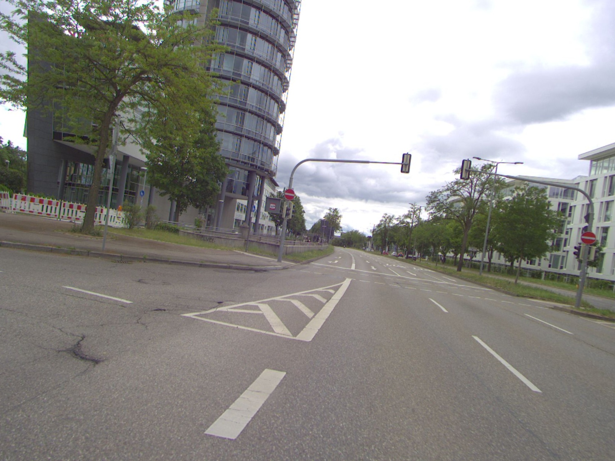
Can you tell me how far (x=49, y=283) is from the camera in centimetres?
677

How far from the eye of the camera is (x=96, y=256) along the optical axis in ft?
37.6

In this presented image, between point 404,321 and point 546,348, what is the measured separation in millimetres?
2658

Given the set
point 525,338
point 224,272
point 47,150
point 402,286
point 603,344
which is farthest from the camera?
point 47,150

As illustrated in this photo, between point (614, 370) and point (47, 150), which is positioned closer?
point (614, 370)

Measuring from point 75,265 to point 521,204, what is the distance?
84.3ft

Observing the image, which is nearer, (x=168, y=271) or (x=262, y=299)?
(x=262, y=299)

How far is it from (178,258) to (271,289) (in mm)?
4841

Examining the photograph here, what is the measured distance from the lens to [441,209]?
1544 inches

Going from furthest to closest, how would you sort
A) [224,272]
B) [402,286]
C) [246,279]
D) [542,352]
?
[402,286] → [224,272] → [246,279] → [542,352]

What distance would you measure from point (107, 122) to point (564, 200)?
289 ft

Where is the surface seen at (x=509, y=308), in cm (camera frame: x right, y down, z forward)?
(720, 270, 1361)

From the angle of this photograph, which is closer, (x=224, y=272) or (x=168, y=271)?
(x=168, y=271)

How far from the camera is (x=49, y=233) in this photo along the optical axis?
44.2 feet

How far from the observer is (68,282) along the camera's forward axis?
7.13 m

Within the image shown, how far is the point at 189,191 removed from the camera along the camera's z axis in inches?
1165

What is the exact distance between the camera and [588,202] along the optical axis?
57.7 m

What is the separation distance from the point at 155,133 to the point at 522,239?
75.1 feet

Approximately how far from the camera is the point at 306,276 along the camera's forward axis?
619 inches

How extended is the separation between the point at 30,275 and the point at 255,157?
163 feet

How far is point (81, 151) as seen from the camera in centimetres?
3613

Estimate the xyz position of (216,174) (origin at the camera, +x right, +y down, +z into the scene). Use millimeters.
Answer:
(-7613, -4488, 31666)

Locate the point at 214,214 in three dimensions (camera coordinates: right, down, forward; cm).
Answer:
(-1512, -244, 6142)
